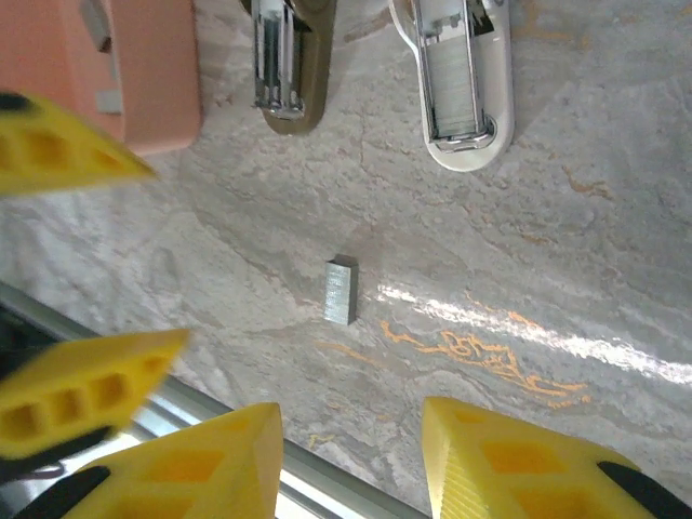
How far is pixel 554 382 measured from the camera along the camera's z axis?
0.463ft

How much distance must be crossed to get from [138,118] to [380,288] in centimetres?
12.1

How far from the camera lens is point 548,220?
131 millimetres

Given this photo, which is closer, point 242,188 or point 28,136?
point 28,136

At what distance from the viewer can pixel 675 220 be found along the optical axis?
0.113 meters

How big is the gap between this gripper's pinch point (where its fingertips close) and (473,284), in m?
0.075

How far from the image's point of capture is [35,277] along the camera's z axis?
363 millimetres

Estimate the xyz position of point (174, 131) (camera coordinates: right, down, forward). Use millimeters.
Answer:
(-79, -59, 192)

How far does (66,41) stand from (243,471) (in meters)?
0.290

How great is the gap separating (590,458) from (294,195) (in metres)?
0.147

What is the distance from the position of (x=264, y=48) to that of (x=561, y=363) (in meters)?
0.150

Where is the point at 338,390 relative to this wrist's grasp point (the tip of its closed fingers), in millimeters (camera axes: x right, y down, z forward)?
(-5, 25, 103)

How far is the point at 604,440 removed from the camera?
0.136m

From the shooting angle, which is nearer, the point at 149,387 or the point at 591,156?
the point at 591,156

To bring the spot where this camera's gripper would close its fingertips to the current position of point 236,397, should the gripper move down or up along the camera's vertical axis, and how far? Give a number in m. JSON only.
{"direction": "down", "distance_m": 0.044}

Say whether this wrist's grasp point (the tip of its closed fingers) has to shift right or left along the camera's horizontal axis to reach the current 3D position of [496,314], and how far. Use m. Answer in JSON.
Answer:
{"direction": "right", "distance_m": 0.051}

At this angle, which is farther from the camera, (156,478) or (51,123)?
(51,123)

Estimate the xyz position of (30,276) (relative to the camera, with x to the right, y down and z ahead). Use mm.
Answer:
(-280, 14, 369)

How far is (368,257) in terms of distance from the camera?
0.171 m

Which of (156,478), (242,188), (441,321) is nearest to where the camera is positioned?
(156,478)

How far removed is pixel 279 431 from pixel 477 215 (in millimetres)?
94

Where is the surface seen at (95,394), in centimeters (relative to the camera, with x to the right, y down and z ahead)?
(-8.0, 4.2, 13.2)

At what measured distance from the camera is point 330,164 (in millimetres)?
171

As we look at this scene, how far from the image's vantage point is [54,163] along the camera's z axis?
122 millimetres

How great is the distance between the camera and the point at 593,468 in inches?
2.41

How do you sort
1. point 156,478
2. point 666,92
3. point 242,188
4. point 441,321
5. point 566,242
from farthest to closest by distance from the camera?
point 242,188 → point 441,321 → point 566,242 → point 666,92 → point 156,478

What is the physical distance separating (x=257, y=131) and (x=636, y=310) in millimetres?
158
